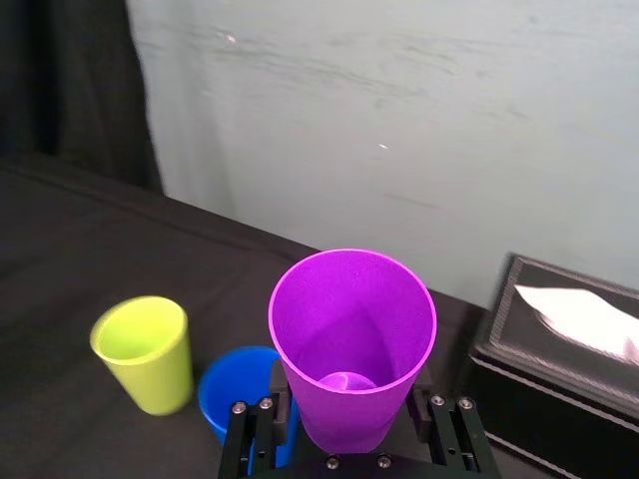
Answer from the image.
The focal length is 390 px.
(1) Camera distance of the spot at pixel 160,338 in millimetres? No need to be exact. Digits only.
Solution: 329
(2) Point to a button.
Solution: Not found.
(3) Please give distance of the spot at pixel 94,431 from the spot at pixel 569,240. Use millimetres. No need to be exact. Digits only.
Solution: 641
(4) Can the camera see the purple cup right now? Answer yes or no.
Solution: Yes.
